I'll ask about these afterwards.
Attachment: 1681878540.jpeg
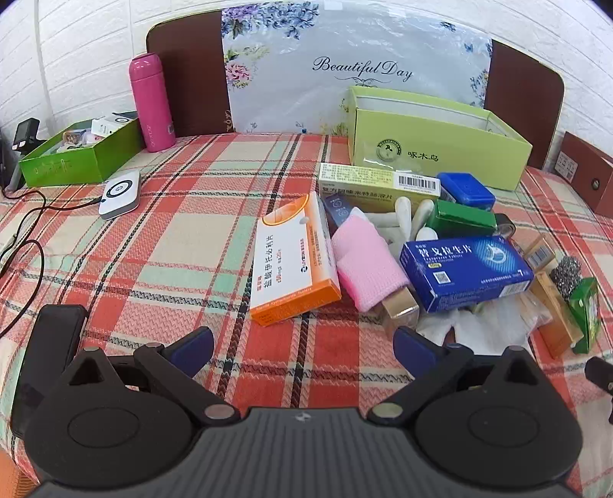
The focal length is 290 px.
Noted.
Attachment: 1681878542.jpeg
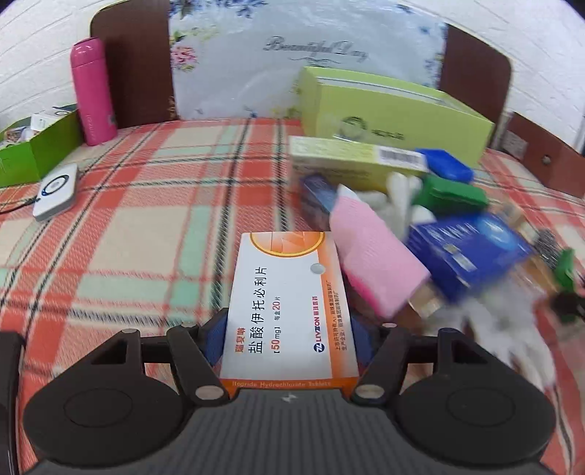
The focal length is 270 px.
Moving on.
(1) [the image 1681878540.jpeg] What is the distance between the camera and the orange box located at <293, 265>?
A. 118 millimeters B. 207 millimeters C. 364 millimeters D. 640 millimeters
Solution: B.
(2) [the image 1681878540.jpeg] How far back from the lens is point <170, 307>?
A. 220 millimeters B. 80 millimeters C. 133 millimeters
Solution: A.
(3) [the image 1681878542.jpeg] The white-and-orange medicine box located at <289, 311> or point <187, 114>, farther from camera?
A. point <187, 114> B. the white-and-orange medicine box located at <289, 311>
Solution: A.
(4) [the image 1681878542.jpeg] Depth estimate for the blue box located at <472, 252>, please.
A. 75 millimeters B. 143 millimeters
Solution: B.
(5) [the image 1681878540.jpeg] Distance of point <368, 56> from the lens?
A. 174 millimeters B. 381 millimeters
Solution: B.
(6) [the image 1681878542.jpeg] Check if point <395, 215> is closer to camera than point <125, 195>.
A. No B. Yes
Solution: B.
